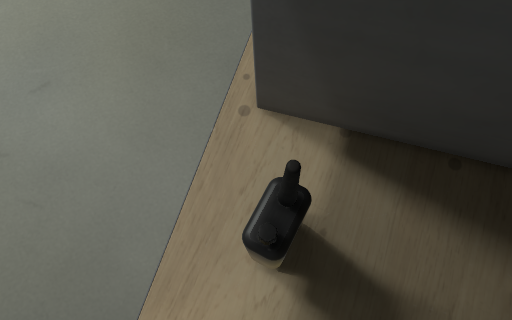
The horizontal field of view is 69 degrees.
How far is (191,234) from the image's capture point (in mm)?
369

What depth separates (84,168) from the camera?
1301 millimetres

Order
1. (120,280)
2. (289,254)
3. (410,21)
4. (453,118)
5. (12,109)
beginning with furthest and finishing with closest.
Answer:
(12,109) → (120,280) → (289,254) → (453,118) → (410,21)

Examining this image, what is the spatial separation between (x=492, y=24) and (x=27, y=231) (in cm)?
139.3

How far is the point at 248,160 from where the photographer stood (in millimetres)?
393

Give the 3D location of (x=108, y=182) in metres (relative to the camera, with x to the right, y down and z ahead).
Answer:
(-0.511, 0.078, 1.281)

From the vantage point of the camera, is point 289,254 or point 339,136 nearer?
point 289,254

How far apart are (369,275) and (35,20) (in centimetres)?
169.7

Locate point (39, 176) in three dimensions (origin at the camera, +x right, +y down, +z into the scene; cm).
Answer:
(-75.9, 5.8, 129.6)

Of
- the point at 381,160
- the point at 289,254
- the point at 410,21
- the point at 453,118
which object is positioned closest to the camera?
the point at 410,21

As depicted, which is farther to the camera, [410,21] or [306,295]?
[306,295]

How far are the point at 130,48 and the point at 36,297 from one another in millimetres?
945

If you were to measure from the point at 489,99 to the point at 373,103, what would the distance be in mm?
90

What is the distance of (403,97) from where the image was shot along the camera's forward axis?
1.042 ft

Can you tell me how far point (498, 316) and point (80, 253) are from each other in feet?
3.890

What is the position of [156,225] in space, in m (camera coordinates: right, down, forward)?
(-0.330, 0.217, 1.226)

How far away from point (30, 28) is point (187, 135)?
831 millimetres

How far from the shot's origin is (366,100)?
1.108 feet

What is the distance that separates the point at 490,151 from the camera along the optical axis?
36.1 cm

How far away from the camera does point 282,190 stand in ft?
0.759

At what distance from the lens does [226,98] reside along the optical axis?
41.8cm

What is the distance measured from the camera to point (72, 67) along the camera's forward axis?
1442 mm
